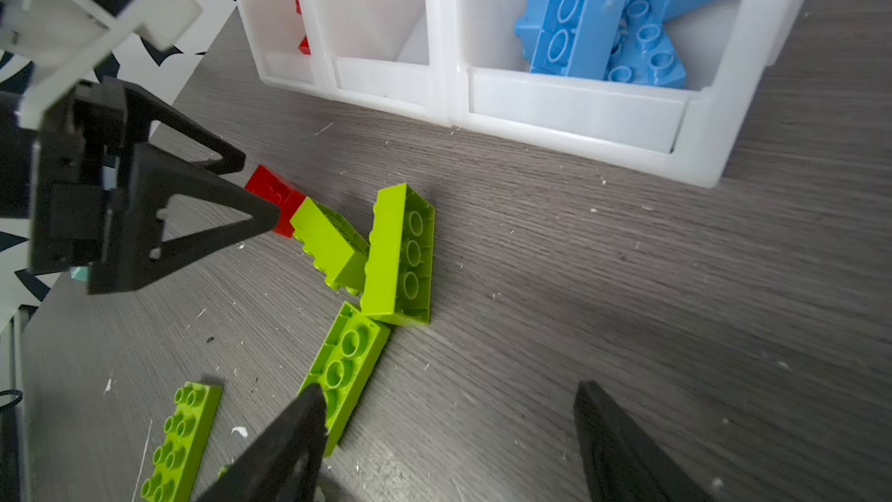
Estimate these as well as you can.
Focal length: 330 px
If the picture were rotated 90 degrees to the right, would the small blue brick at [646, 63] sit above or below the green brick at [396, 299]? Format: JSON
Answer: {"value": "below"}
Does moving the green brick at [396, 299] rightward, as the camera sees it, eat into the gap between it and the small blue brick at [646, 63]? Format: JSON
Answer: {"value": "yes"}
